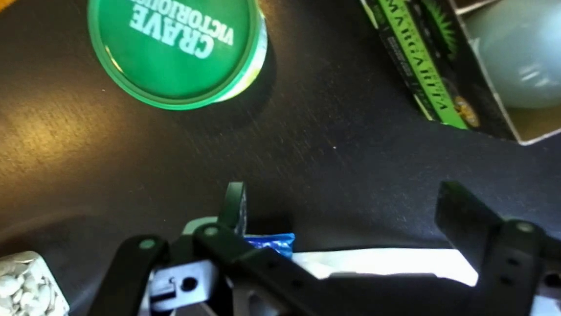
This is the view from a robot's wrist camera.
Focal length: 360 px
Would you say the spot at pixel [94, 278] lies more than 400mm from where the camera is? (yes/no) no
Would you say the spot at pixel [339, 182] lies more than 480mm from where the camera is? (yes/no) no
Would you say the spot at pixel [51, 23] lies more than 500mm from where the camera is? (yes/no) no
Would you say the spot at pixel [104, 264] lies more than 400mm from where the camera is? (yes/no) no
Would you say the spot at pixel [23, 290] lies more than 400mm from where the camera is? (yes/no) no
